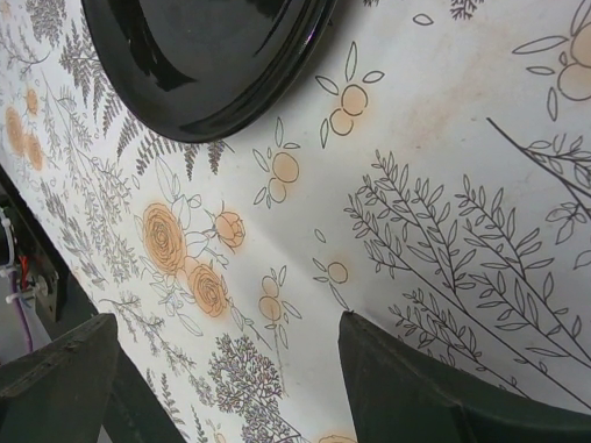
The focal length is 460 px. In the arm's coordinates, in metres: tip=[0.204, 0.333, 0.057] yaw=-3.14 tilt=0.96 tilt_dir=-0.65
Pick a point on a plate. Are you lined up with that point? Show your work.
Plate: at (199, 55)
Spot straight below the gripper: (311, 289)
Error right in the picture ≈ -0.050 m
Error up in the picture ≈ 0.084 m
Picture right, in the arm's axes = (cos(yaw), sin(yaw)) = (cos(-3.14), sin(-3.14)) = (-1.000, -0.002)
Picture up, in the arm's axes = (-sin(yaw), cos(yaw)) = (0.002, -1.000)
Move = error right × picture right + error up × picture up = -0.050 × (-1.000, -0.002) + 0.084 × (0.002, -1.000) = (0.050, -0.084) m
Target = tip + move = (0.204, 0.333) + (0.050, -0.084) = (0.254, 0.249) m
Distance to move = √(0.050² + (-0.084)²) = 0.098 m
Lined up (within 0.02 m)? 0.098 ≥ 0.02, so no
